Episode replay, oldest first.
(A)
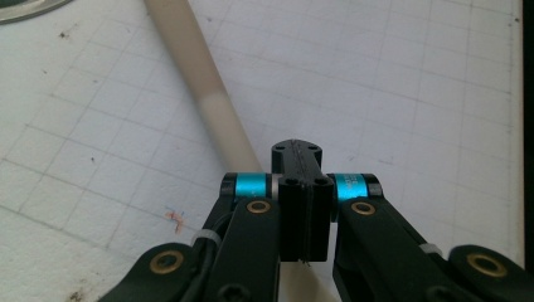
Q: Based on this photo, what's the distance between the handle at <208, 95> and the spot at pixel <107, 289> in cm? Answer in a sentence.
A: The handle at <208, 95> and the spot at pixel <107, 289> sit about 10 centimeters from each other.
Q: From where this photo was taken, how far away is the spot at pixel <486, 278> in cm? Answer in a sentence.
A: The camera sees the spot at pixel <486, 278> at a depth of 5 centimeters.
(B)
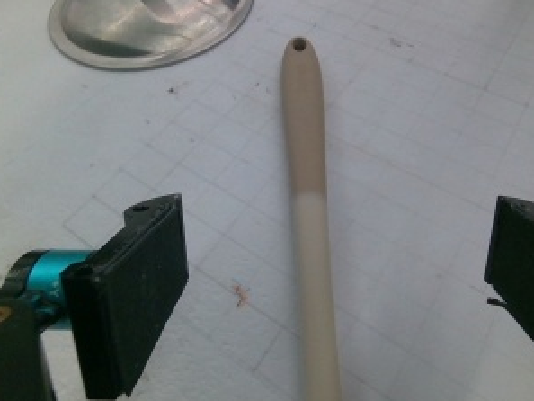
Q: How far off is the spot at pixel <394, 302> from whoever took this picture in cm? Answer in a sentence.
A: From the viewpoint of this photo, the spot at pixel <394, 302> is 16 centimeters away.
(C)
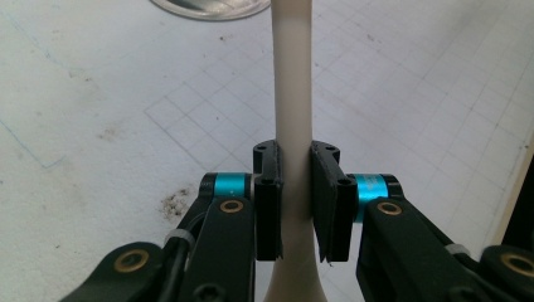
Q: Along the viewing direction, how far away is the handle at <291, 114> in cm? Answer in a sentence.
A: The handle at <291, 114> appears at a camera distance of 10 centimeters.
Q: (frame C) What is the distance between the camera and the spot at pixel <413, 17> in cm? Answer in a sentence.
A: The camera is separated from the spot at pixel <413, 17> by 30 centimeters.
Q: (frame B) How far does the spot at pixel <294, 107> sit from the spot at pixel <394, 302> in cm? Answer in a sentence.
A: Going straight from the spot at pixel <394, 302> to the spot at pixel <294, 107> covers 11 centimeters.
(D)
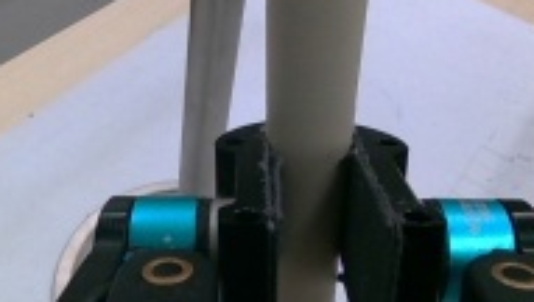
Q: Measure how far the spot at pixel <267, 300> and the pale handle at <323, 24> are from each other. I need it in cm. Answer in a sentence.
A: The segment joining the spot at pixel <267, 300> and the pale handle at <323, 24> has a length of 4 centimeters.
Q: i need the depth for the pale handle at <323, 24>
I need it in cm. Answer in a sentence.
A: Relative to the camera, the pale handle at <323, 24> sits at a depth of 9 centimeters.
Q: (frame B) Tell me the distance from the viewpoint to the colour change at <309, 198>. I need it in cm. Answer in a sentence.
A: Relative to the camera, the colour change at <309, 198> sits at a depth of 19 centimeters.
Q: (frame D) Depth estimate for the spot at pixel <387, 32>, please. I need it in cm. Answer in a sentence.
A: Measured from the camera, the spot at pixel <387, 32> is 55 centimeters away.
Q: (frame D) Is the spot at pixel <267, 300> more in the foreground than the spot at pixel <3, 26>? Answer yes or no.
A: Yes.
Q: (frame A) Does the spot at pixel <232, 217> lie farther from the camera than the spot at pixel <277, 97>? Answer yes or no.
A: No.
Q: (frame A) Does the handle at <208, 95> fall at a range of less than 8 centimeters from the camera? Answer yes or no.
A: No.
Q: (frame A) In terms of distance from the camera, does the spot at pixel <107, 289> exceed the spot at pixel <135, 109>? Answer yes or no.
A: No.
